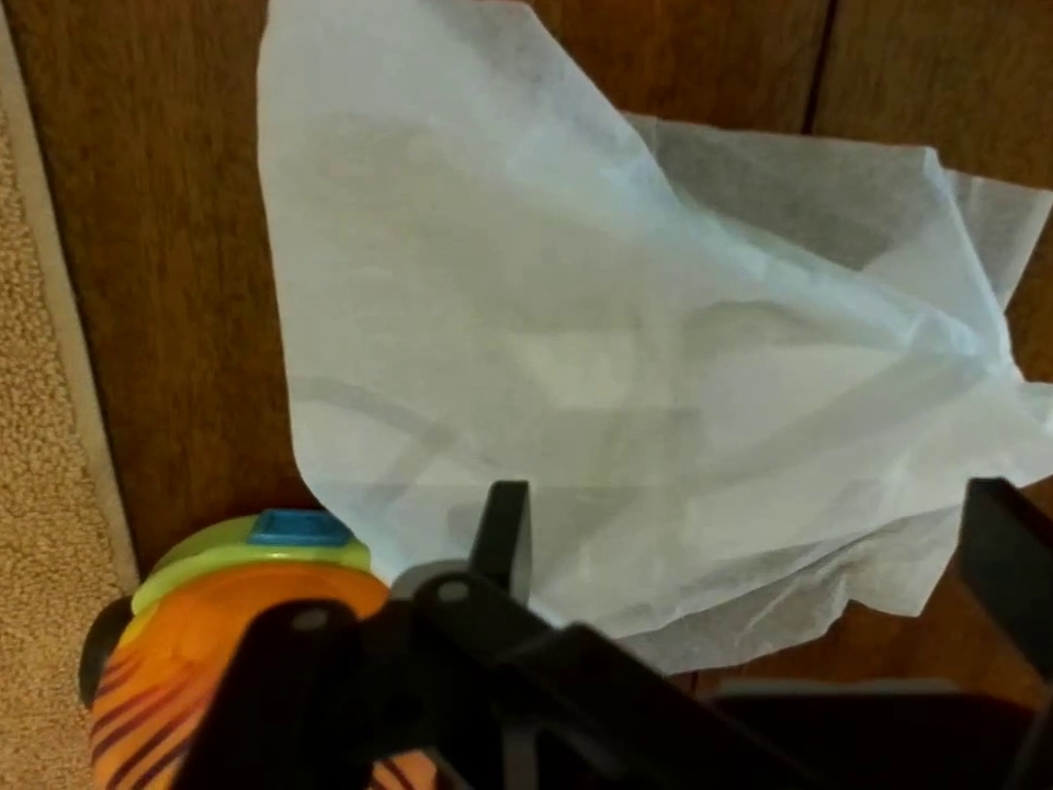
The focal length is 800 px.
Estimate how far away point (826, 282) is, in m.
0.187
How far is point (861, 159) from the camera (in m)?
0.186
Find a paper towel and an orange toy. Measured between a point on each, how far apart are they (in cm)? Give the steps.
Paper towel: at (593, 330), depth ~ 19.6 cm
Orange toy: at (204, 625), depth ~ 17.5 cm
Offset in the image plane ~ 10.7 cm
Depth offset = 19.6 - 17.5 = 2.1 cm
Distance = sqrt(offset in the image plane**2 + depth offset**2) = sqrt(10.7**2 + 2.1**2) = 10.9 cm
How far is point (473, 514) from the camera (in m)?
0.211
